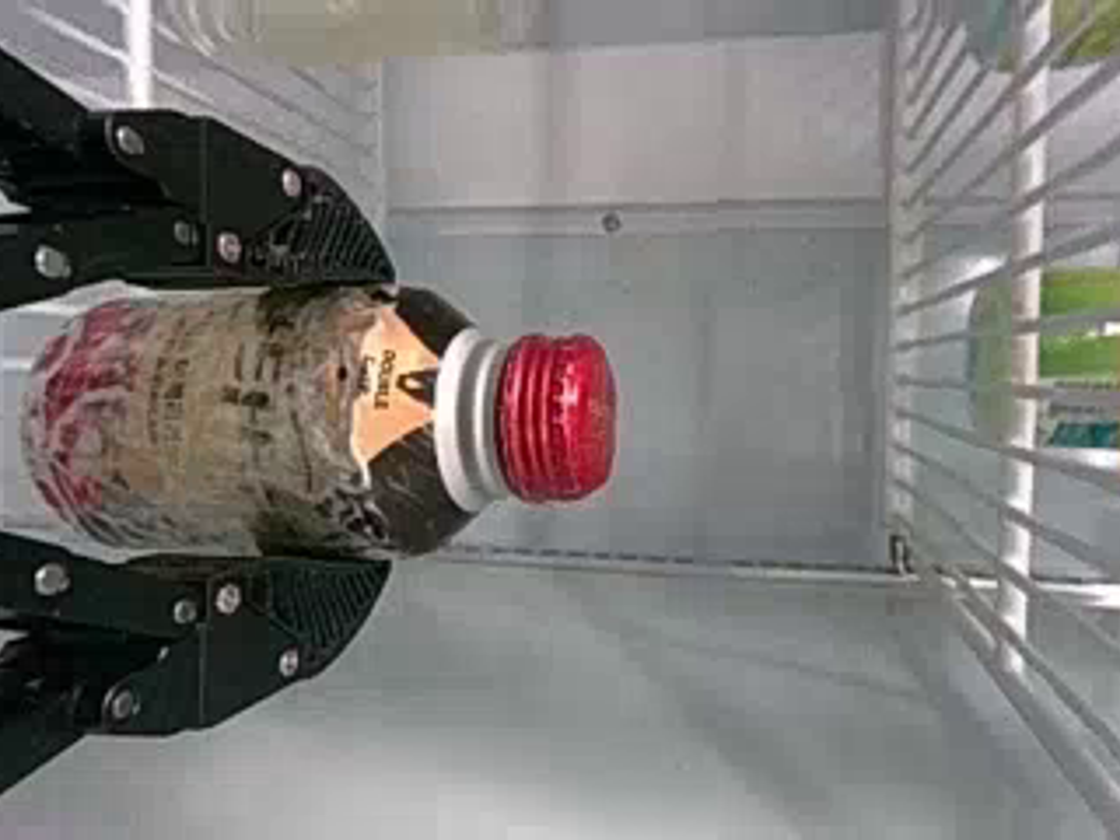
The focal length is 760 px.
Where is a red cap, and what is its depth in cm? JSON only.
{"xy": [554, 400], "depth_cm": 16.7}
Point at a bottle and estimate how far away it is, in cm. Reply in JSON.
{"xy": [288, 421], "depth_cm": 16.3}
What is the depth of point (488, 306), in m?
0.426
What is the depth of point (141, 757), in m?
0.195
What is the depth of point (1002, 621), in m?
0.219
